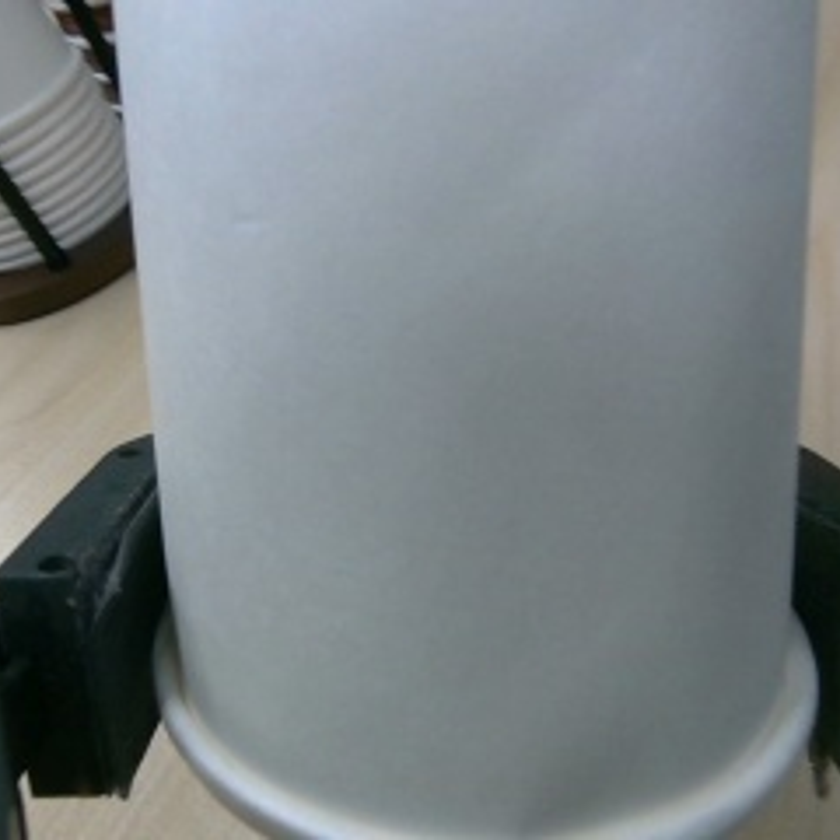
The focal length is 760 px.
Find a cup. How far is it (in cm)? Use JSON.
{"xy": [470, 351], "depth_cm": 5.4}
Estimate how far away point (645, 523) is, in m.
0.06
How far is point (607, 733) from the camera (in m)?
0.06
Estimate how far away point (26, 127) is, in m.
0.23
